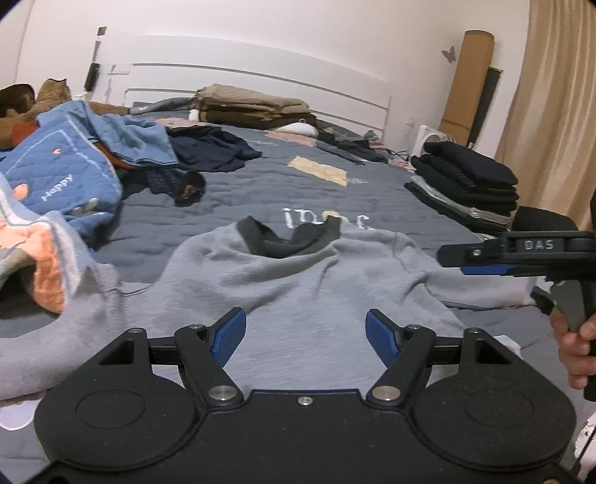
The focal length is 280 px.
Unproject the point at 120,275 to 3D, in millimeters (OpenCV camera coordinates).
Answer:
(-207, 33, 260)

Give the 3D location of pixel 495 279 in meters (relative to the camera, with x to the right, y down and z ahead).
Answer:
(0.372, 0.066, 0.455)

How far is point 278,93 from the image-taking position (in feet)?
5.03

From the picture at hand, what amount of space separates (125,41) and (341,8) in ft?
4.70

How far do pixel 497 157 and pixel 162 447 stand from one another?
2111 mm

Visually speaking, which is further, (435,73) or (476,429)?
(435,73)

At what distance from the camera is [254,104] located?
1.26m

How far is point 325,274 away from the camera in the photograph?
0.36m

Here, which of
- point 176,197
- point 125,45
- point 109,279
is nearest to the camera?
point 109,279

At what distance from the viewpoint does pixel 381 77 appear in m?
1.69

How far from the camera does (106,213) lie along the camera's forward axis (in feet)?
0.99

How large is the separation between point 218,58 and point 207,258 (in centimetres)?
158.2

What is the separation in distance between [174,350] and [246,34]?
1837 mm

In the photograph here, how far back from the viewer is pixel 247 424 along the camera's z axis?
0.05 meters

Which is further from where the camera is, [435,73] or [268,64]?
[435,73]

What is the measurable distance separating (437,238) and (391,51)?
1.74 m

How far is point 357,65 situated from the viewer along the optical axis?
1.60 metres

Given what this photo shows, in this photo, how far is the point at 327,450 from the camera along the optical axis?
0.145 ft

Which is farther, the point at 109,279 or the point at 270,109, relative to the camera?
the point at 270,109

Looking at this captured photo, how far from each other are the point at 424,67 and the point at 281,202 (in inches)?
78.76

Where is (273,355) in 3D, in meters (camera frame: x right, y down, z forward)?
(-0.029, 0.097, 0.234)

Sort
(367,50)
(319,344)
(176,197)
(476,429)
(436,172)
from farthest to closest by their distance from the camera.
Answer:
1. (367,50)
2. (436,172)
3. (176,197)
4. (319,344)
5. (476,429)

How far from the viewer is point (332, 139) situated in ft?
4.67
